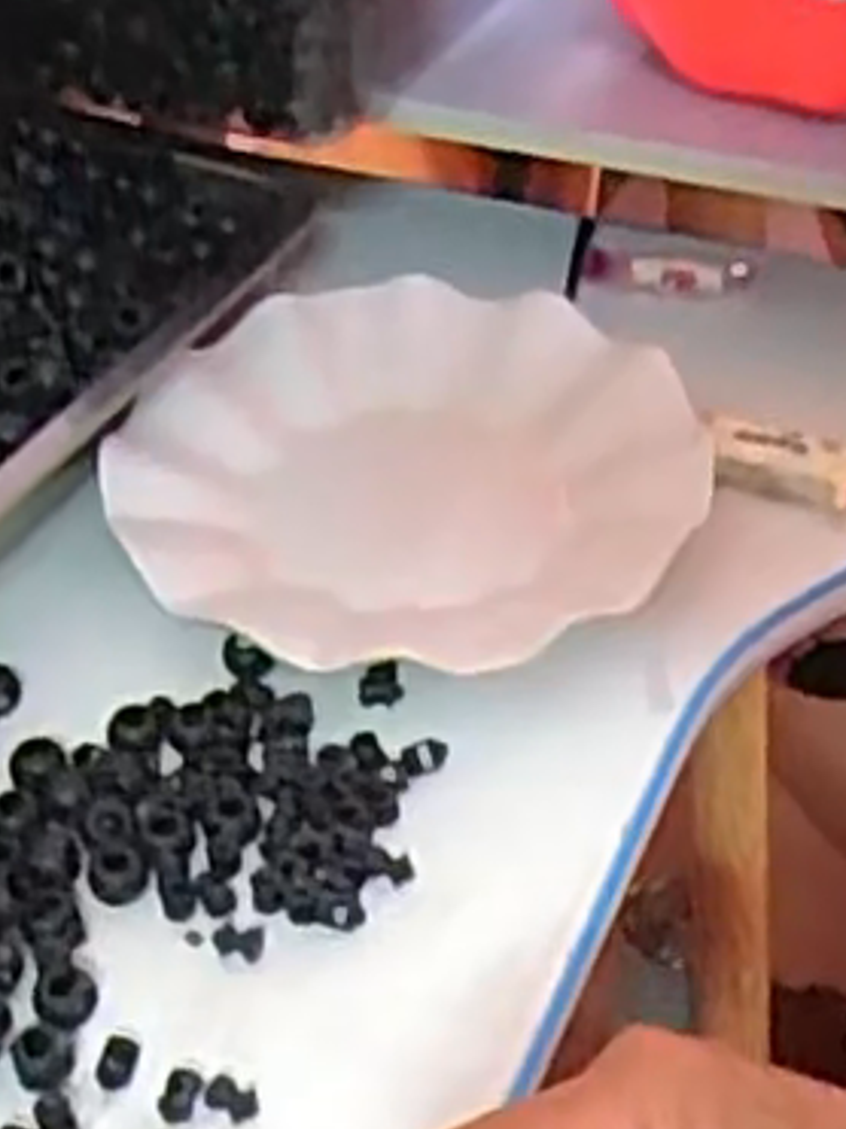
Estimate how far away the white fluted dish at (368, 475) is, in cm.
58.3
